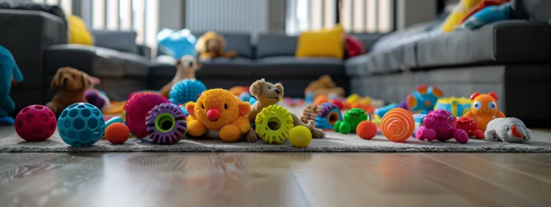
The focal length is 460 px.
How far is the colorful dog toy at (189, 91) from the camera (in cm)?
200.4
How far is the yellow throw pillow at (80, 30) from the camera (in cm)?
370.9
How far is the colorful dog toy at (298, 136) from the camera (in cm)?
121.6
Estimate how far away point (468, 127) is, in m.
1.486
